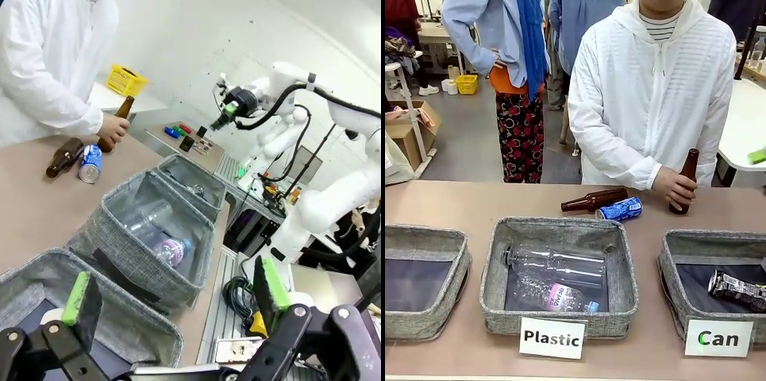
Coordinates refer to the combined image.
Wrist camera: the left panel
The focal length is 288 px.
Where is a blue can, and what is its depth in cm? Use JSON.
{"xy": [91, 163], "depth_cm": 69.2}
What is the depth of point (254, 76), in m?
2.879
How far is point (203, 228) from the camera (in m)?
0.689
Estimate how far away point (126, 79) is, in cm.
215.7
